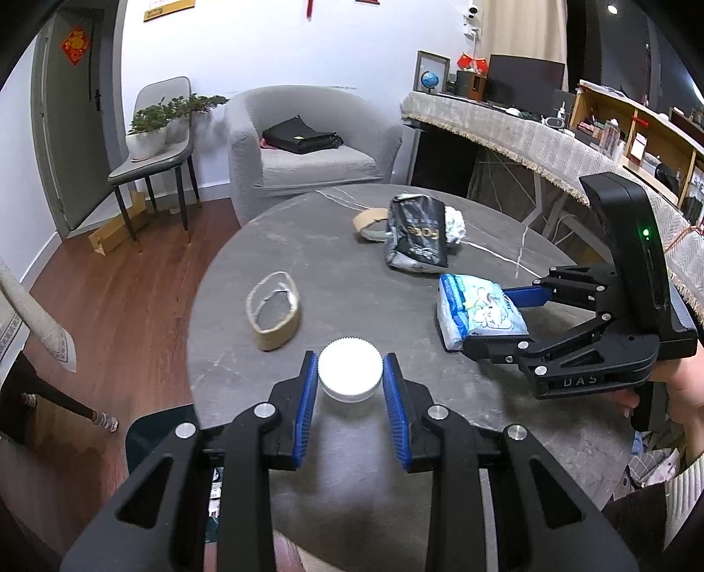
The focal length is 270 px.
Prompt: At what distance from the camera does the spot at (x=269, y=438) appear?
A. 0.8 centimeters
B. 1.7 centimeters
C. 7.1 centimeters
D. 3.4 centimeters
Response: C

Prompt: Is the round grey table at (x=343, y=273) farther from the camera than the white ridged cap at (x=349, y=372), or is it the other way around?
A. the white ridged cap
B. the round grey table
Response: B

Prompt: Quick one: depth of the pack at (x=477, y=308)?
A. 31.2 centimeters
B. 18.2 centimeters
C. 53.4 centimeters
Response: B

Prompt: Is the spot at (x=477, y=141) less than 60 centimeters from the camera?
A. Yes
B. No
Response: B

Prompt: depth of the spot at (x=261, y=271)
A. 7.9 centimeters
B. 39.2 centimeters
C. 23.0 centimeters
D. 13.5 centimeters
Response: C

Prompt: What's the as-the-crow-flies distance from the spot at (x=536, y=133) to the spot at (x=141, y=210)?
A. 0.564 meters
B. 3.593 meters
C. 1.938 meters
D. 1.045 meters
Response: C

